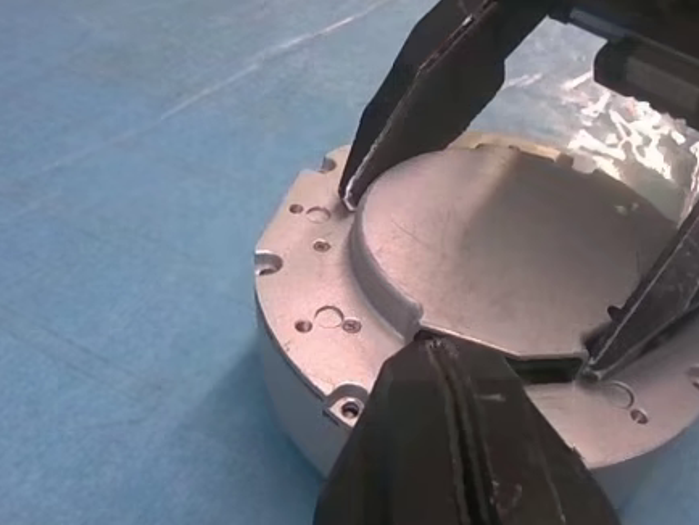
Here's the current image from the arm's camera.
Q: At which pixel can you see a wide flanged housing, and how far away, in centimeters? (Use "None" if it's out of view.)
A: (x=311, y=311), 11 cm
